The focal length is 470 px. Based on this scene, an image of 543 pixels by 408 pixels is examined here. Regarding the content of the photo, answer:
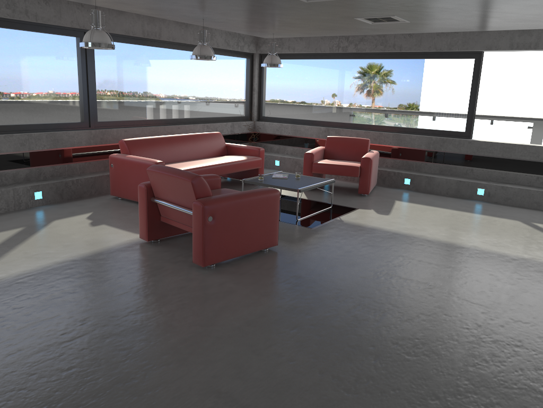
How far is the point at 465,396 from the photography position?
2.74 metres

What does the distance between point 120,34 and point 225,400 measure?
663 centimetres

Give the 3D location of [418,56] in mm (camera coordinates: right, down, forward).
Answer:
(2693, -2712, 8637)

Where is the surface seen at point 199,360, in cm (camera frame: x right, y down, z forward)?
(-46, 100, 299)

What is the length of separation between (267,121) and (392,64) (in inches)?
121

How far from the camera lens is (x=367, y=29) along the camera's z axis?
7.22 metres

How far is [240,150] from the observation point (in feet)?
28.3

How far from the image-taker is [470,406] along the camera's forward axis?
8.71ft

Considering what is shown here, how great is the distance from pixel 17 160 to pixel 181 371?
4948mm

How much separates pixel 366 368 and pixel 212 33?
783cm

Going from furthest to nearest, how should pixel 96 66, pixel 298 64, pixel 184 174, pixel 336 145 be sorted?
1. pixel 298 64
2. pixel 336 145
3. pixel 96 66
4. pixel 184 174

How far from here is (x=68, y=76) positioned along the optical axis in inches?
278

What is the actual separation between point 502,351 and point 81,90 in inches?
262

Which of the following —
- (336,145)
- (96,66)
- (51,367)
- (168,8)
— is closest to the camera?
(51,367)

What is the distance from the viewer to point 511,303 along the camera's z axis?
13.1ft

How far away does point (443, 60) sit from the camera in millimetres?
8452

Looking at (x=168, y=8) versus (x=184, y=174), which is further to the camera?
(x=168, y=8)

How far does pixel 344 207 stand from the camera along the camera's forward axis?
23.4ft

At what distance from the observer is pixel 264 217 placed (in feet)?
16.0

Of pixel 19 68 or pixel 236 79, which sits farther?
pixel 236 79

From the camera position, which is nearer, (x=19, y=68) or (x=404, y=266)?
(x=404, y=266)

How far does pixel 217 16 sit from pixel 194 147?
7.76 feet

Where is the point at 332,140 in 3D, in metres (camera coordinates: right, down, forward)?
(1.14, -1.18, 8.75)
